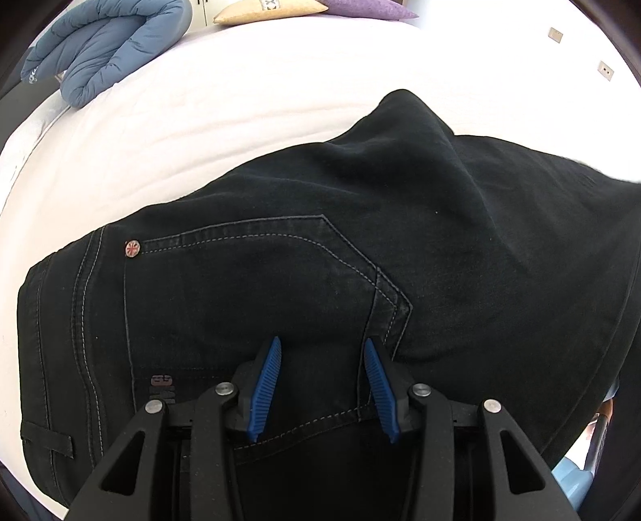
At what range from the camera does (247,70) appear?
0.821 ft

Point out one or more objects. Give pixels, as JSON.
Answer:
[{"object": "white bed sheet", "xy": [239, 99]}]

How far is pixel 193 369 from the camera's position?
0.381 feet

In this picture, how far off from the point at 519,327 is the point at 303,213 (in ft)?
0.545

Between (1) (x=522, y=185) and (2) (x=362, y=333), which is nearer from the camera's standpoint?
(2) (x=362, y=333)

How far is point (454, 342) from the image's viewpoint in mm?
123

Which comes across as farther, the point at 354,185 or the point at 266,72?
the point at 266,72

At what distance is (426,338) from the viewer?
123 mm

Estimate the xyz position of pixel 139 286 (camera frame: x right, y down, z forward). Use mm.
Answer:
(-119, 15, 130)

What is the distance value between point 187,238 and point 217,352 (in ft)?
0.239

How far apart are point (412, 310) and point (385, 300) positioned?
0.65 inches

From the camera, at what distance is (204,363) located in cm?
11.9

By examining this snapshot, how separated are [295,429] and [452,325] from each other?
105 millimetres

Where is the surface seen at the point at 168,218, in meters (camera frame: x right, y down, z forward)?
(-0.104, -0.030, 0.145)

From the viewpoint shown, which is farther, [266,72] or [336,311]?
[266,72]

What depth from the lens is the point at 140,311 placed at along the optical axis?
12.4cm

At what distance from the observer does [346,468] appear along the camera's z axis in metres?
0.094

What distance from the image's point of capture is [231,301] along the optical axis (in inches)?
5.11
